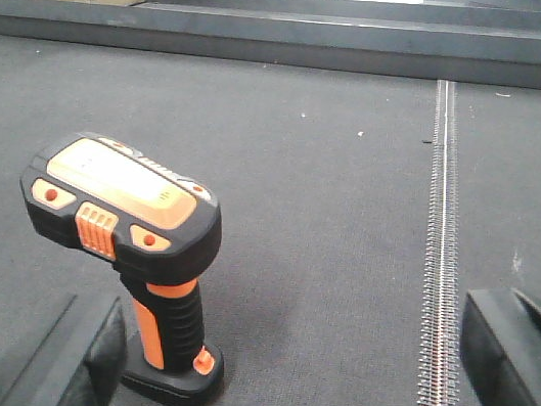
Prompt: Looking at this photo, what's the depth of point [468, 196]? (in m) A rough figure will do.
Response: 0.56 m

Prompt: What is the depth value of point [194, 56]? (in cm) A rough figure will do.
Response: 92 cm

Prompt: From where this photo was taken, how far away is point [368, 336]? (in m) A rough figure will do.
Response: 0.41 m

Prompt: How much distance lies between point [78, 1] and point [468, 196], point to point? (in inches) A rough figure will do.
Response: 31 in

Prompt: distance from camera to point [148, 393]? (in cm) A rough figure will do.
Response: 38 cm

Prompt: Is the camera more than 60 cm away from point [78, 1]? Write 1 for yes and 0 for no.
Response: 1

